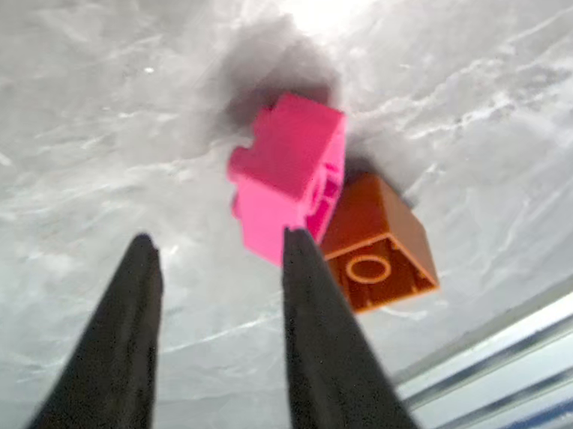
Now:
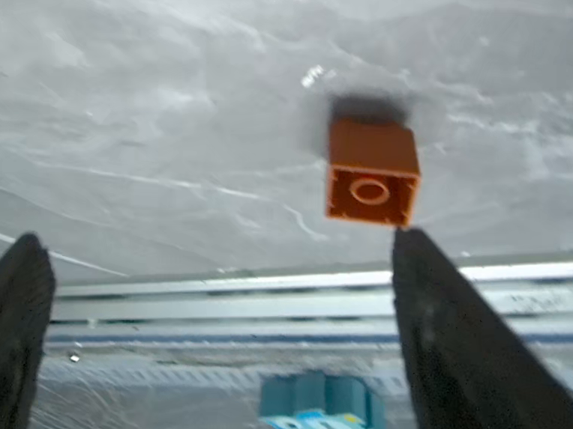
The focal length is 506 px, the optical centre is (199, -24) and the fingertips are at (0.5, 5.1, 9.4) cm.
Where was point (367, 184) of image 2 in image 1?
[358, 263]
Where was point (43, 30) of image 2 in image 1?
[26, 254]
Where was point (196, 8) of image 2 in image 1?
[107, 174]
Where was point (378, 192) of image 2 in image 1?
[378, 266]
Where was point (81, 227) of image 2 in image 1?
[209, 404]
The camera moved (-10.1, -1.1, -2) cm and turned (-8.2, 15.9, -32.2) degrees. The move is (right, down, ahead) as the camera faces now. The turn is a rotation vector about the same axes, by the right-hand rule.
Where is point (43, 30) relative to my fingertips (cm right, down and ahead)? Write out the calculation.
In image 1: (26, 254)
Lens distortion: small
Without the rotation = (26, 254) rotated by (8.2, -15.9, 32.2) degrees = (-257, 21)
Disparity in x = -257 - 43 = -300 px
Pixels from centre = -257 - 199 = -456 px
Depth = (focal length * move right - pixels from centre * move ahead) / disparity = (506 * (-10.1) - (-456) * (-2)) / (-300) = (-5110.6 - 912) / (-300) = -6022.6 / (-300) = 20.1 cm
Right of the camera = (x - centre x) * depth / focal length = (43 - 199) * 20.1 / 506 = -6.2 cm
Down from the camera = (y - centre y) * depth / focal length = (30 - (-24)) * 20.1 / 506 = 2.1 cm
From the fingertips = (right, down, depth) - fingertips = (-6.2, 2.1, 20.1) - (0.5, 5.1, 9.4) = (-6.7, -3.0, 10.7) cm
Would closing now pinch that exact spot? no
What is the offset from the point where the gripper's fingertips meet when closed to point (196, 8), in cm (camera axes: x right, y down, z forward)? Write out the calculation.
In image 1: (107, 174)
Lens distortion: small
Without the rotation = (107, 174) rotated by (8.2, -15.9, 32.2) degrees = (-119, -9)
Disparity in x = -119 - 196 = -315 px
Pixels from centre = -119 - 199 = -318 px
Depth = (focal length * move right - pixels from centre * move ahead) / disparity = (506 * (-10.1) - (-318) * (-2)) / (-315) = (-5110.6 - 636) / (-315) = -5746.6 / (-315) = 18.2 cm
Right of the camera = (x - centre x) * depth / focal length = (196 - 199) * 18.2 / 506 = -0.1 cm
Down from the camera = (y - centre y) * depth / focal length = (8 - (-24)) * 18.2 / 506 = 1.2 cm
From the fingertips = (right, down, depth) - fingertips = (-0.1, 1.2, 18.2) - (0.5, 5.1, 9.4) = (-0.6, -3.9, 8.8) cm
Would closing now pinch that exact spot? no
